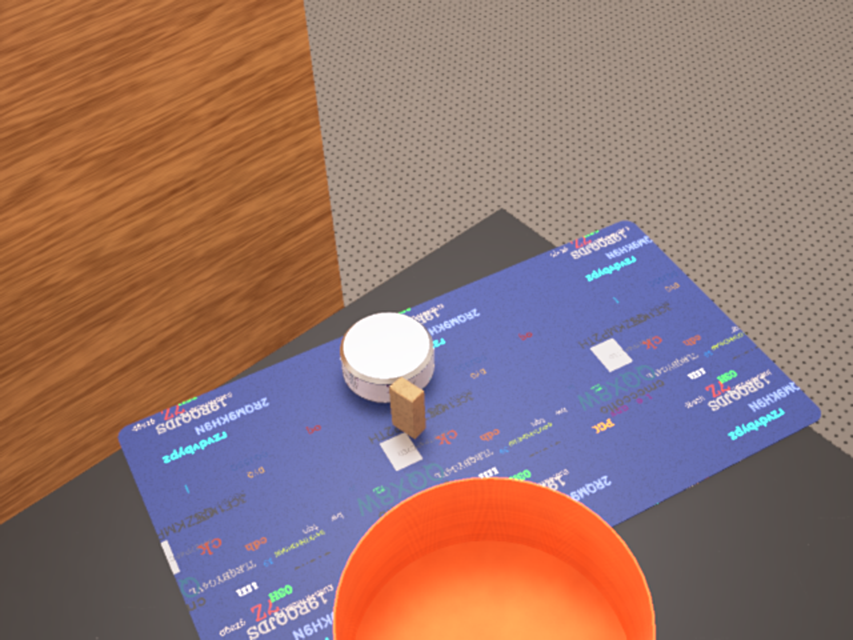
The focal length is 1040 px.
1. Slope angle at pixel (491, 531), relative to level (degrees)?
About 87 deg
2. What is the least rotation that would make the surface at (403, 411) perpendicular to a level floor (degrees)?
About 0 deg
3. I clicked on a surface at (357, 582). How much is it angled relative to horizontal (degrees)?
About 89 deg
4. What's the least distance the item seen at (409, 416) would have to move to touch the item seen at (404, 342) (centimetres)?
About 1.2 centimeters
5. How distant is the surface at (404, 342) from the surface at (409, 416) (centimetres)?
About 8.1 centimeters
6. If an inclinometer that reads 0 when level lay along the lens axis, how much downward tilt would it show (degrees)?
About 48 deg
